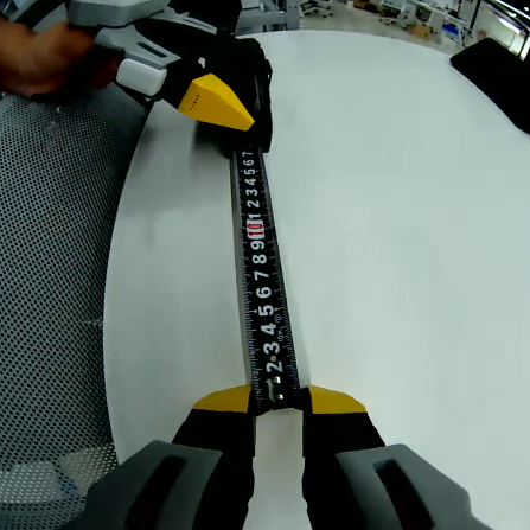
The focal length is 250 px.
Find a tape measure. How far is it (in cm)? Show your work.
Location: (266, 319)
Edges: (240, 280), (281, 276)
Apparent span = √((281 − 240)² + (280 − 276)²) = 41 px
Physical span ≈ 2.1 cm
Depth = focal length × physical span / apparent span = 250 × 2.1 / 41 = 12.8 cm
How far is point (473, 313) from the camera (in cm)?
13.4
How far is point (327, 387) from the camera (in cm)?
12.4
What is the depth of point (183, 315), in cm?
14.1
